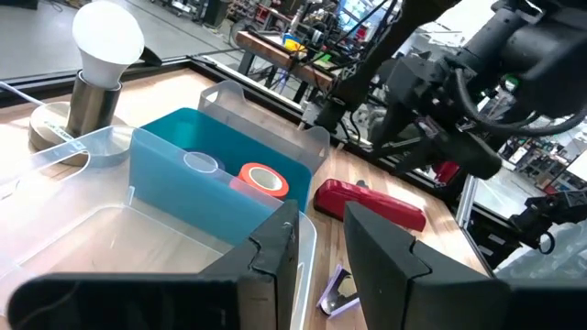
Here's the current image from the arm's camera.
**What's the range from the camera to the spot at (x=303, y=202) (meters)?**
About 0.327 m

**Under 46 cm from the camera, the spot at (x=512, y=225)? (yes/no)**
No

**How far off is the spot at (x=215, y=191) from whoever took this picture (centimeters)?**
About 28.3 cm

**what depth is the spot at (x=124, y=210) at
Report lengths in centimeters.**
About 29.4 cm

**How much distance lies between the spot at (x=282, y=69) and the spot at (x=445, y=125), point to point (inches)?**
About 63.4 in

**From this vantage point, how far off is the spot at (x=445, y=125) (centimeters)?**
About 31.4 cm

